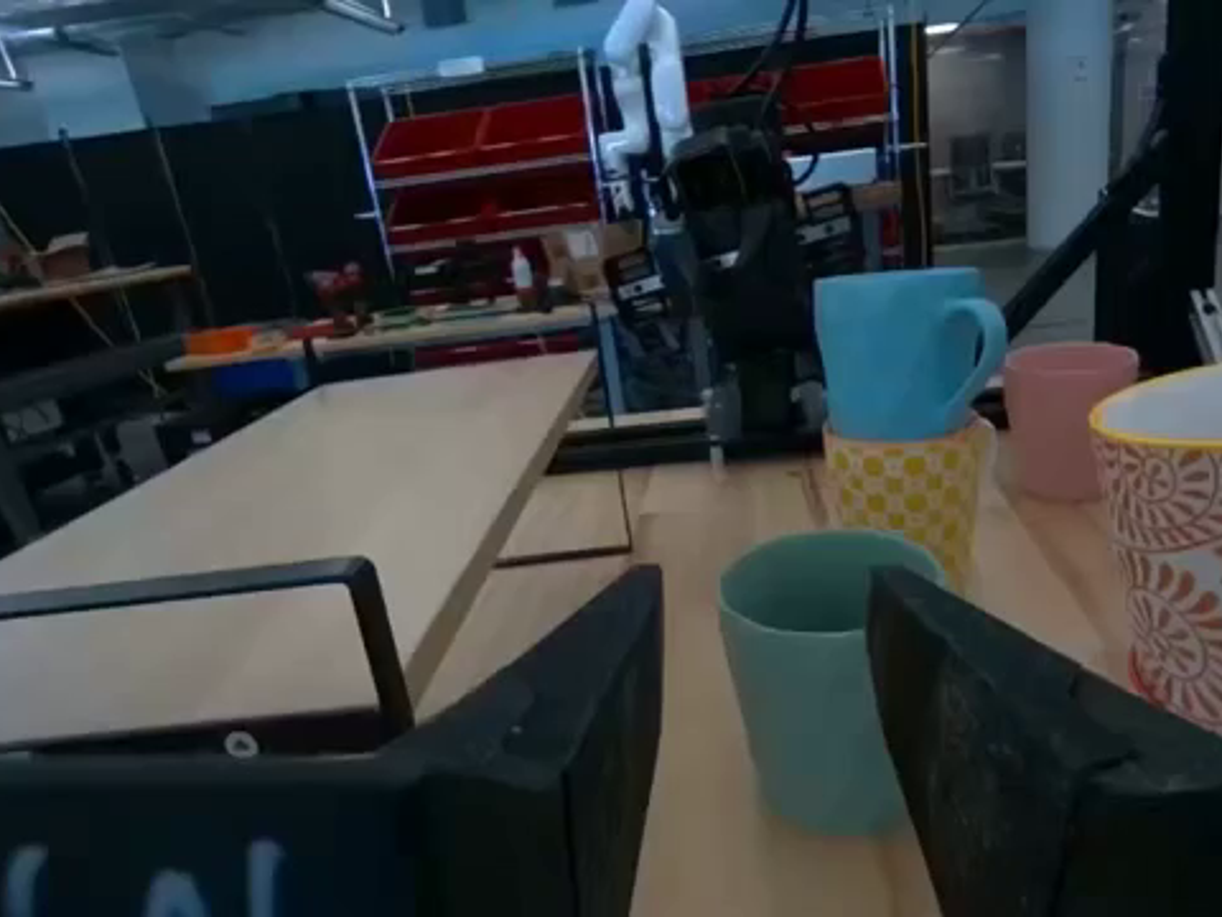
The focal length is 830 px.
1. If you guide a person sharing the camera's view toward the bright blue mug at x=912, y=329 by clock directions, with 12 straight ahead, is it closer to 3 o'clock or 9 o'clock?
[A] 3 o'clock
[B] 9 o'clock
A
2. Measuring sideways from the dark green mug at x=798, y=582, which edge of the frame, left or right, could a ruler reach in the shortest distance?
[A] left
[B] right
B
